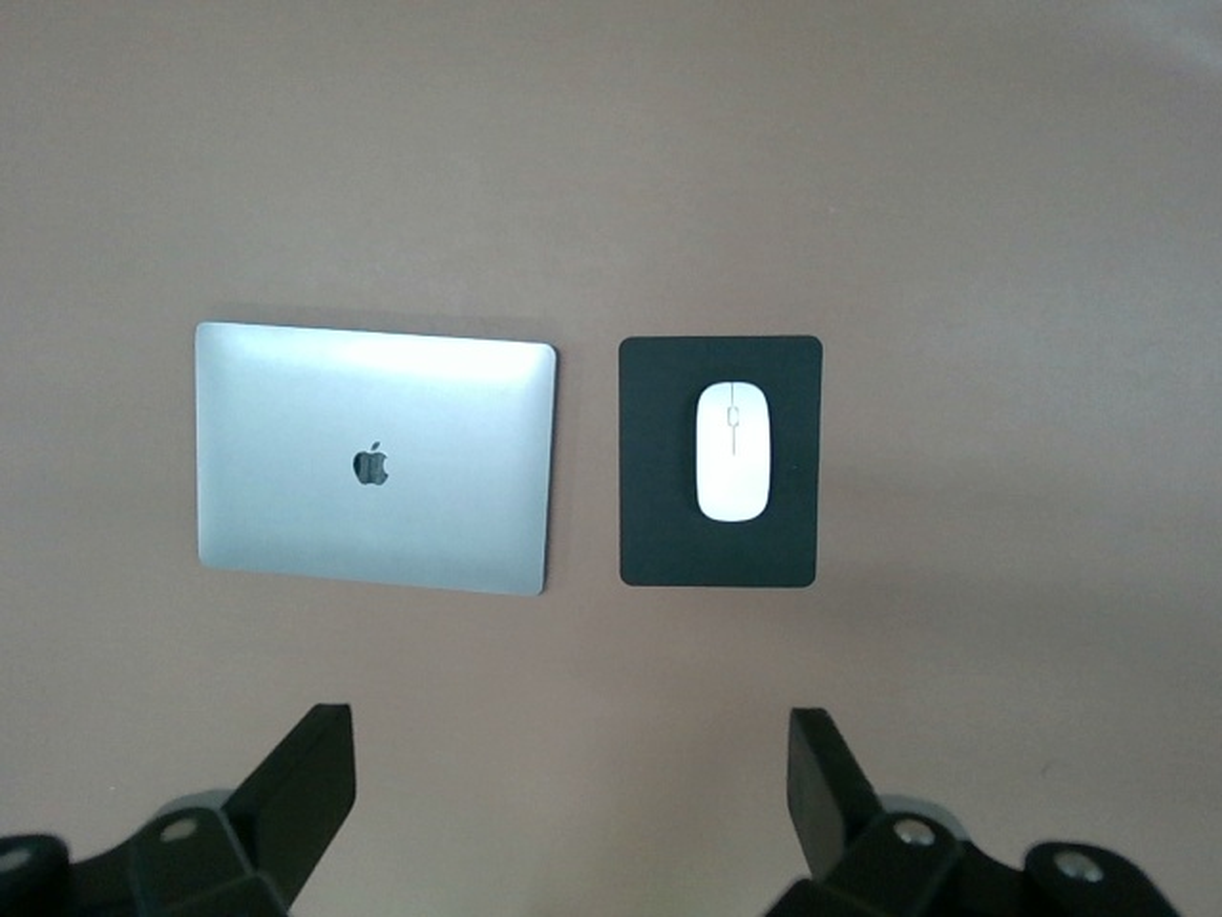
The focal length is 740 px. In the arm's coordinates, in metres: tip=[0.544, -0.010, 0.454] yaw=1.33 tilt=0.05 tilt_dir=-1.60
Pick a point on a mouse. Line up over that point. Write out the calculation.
Mouse: at (732, 409)
Going straight down, the gripper lands at: (634, 486)
Gap right in the image ≈ 0.078 m
Gap up in the image ≈ 0.063 m
Image right, in the arm's axes = (cos(yaw), sin(yaw)) = (cos(1.33), sin(1.33)) = (0.238, 0.971)
Image up, in the arm's axes = (-sin(yaw), cos(yaw)) = (-0.971, 0.238)
Move = gap right * image right + gap up * image up = 0.078 * (0.238, 0.971) + 0.063 * (-0.971, 0.238) = (-0.043, 0.091) m
Target = tip + move = (0.544, -0.010) + (-0.043, 0.091) = (0.501, 0.081) m
Length of the move = sqrt((-0.043)^2 + 0.091^2) = 0.101 m
Lined up before the move (within 0.02 m)? 0.101 >= 0.02, so no
